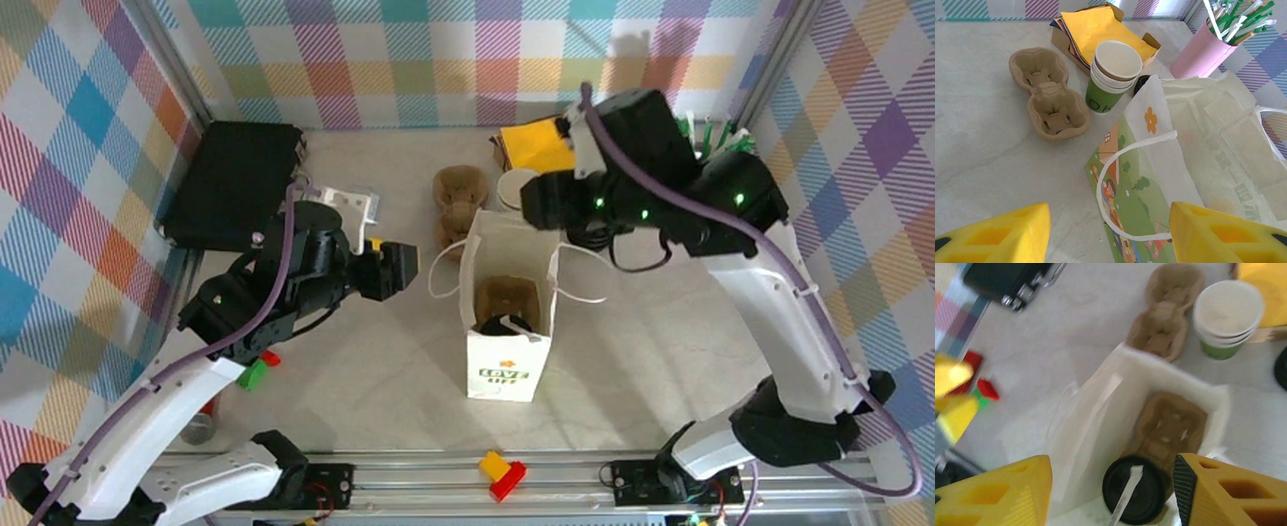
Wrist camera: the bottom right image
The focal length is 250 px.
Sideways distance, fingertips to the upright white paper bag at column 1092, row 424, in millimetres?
About 21 millimetres to the left.
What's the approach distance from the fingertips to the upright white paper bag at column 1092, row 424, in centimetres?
About 16.6 centimetres along the axis.
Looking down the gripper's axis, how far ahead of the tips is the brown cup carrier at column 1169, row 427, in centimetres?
Approx. 30.2 centimetres.
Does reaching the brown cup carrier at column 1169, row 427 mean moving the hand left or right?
Right, that's it.
